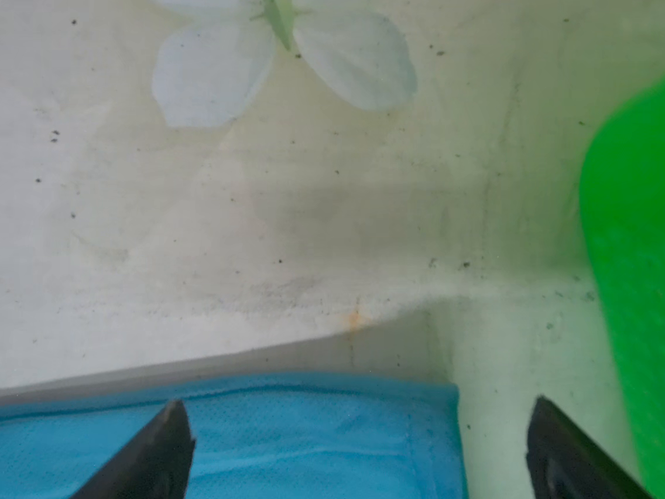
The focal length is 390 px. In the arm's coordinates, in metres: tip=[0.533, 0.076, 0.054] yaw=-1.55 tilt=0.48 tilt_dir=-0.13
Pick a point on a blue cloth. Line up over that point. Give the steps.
Blue cloth: pixel (317, 448)
Where the gripper would land: (353, 349)
Offset right in the picture: about -0.013 m
Offset up in the picture: about -0.031 m
Picture right, in the arm's axes = (cos(yaw), sin(yaw)) = (cos(-1.55), sin(-1.55)) = (0.021, -1.000)
Picture up, in the arm's axes = (-sin(yaw), cos(yaw)) = (1.000, 0.021)
Move = offset right * picture right + offset up * picture up = -0.013 * (0.021, -1.000) + (-0.031) * (1.000, 0.021) = (-0.031, 0.012) m
Goal = tip + move = (0.533, 0.076) + (-0.031, 0.012) = (0.502, 0.088) m
Length of the move = sqrt((-0.031)^2 + 0.012^2) = 0.033 m
Lined up to begin with (within 0.02 m)? 0.033 >= 0.02, so no
